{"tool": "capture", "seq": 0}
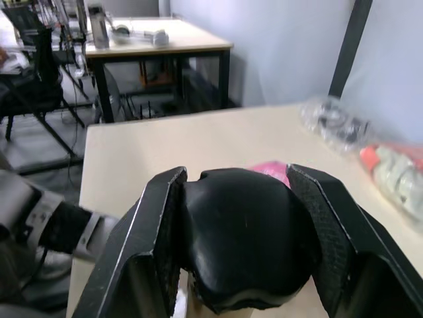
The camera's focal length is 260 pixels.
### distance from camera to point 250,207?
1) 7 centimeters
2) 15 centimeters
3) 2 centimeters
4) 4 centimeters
1

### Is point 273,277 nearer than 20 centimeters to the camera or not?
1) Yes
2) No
1

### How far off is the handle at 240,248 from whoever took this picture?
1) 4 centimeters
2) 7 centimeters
2

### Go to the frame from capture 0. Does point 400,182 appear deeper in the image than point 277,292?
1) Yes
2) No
1

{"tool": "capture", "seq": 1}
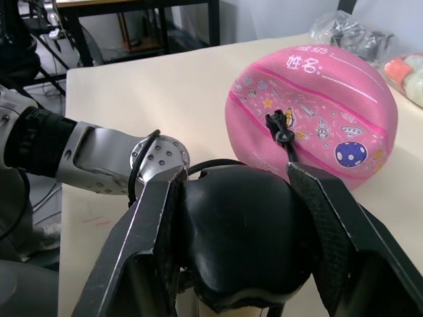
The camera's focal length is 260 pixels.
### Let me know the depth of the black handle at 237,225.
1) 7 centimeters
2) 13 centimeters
1

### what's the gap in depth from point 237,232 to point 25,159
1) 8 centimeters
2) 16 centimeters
2

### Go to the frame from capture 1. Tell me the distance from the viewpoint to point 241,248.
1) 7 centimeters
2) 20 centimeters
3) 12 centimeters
1

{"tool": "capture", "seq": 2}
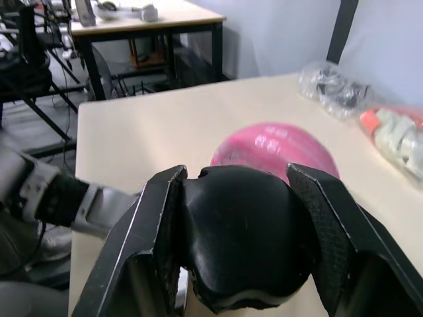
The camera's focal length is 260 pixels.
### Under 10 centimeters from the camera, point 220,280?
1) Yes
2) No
1

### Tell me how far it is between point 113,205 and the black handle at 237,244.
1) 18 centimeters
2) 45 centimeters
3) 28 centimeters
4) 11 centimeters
3

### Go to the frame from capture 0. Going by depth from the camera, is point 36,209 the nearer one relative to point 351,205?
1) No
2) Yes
1

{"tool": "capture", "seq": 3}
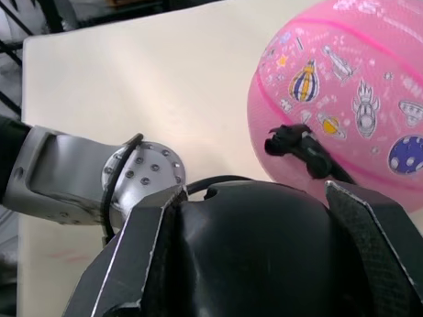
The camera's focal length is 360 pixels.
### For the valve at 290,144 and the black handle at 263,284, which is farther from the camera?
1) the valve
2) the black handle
1

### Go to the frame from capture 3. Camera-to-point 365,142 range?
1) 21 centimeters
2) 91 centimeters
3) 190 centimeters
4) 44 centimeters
1

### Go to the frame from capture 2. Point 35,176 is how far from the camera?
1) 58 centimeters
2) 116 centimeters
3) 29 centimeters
3

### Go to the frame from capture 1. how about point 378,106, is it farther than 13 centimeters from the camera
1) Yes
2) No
1

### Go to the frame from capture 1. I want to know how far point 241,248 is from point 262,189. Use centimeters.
2 centimeters.

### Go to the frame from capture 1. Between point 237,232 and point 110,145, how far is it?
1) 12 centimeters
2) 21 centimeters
2

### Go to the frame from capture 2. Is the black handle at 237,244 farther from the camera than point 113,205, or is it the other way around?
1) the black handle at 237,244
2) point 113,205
2

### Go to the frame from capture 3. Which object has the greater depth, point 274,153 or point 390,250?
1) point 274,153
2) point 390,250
1

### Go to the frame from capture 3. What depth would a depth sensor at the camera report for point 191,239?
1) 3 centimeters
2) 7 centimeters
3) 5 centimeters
2

